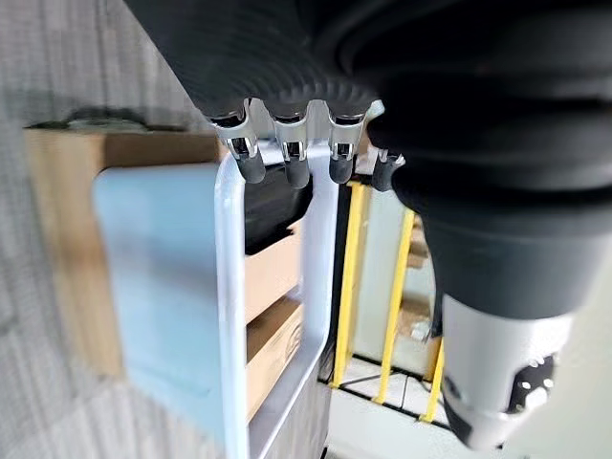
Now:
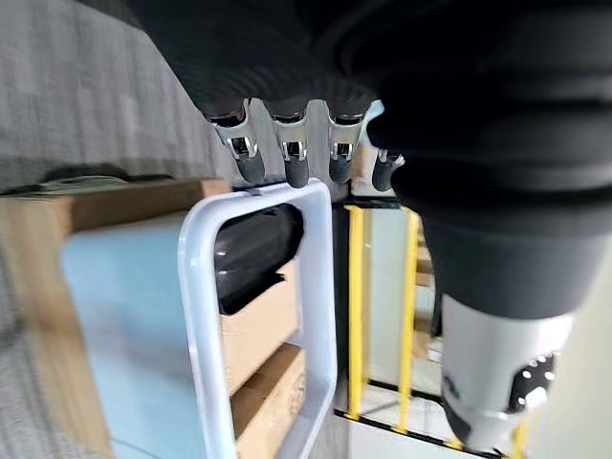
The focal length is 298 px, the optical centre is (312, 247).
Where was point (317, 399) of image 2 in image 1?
[310, 350]
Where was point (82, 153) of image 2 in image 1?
[105, 95]
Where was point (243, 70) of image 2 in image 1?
on the gripper
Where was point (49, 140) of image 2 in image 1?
[77, 79]
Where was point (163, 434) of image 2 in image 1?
[178, 357]
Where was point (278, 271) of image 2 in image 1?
[288, 227]
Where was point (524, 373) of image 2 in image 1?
on the gripper
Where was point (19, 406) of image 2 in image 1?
[39, 330]
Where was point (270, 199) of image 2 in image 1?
hidden
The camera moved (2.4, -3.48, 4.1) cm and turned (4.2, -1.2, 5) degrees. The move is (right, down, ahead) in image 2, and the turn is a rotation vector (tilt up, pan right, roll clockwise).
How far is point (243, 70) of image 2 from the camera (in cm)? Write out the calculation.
Match in image 1: it moves with the camera, so can't triangulate
Depth by eye ≈ 7.5 cm
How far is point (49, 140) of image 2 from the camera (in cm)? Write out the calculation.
Match in image 1: (77, 79)
Lens distortion: small
Without the rotation = (77, 79) rotated by (-4.2, 1.2, -5) degrees = (83, 129)
Disparity in x = 83 - 49 = 34 px
Pixels from centre = 83 - 312 = -229 px
Depth = (focal length · move right - pixels from centre · move ahead) / disparity = (298 · 2.4 - (-229) · 4.1) / 34 = (715.2 - (-938.9)) / 34 = 1654.1 / 34 = 48.6 cm
